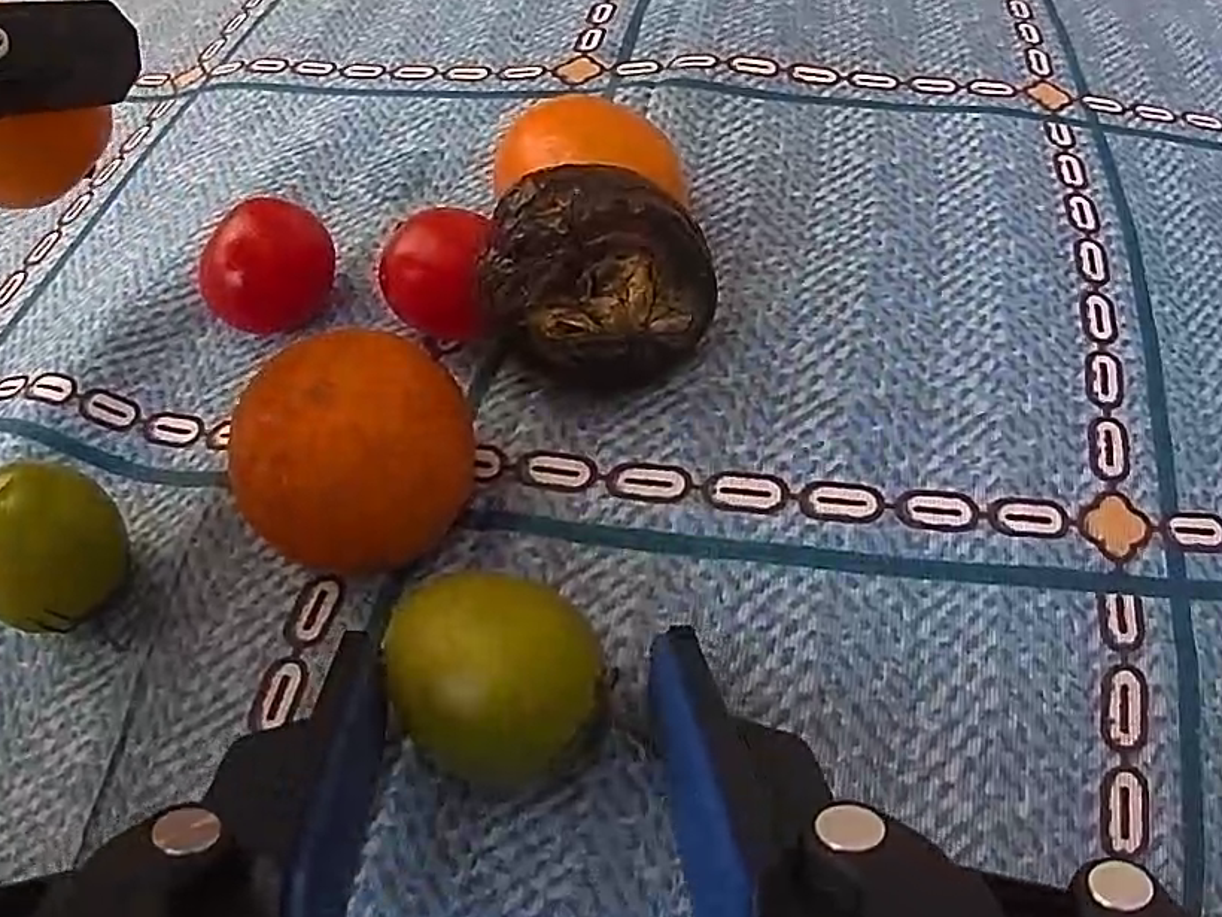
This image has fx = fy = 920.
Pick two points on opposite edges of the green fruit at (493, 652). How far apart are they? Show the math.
Actual span ≈ 3.0 cm
Opposite edges: (484, 570), (509, 796)
Span in pixels = √((509 - 484)² + (796 - 570)²) = 227 px
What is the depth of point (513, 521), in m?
0.150
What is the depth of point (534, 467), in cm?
15.7
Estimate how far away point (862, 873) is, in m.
0.071
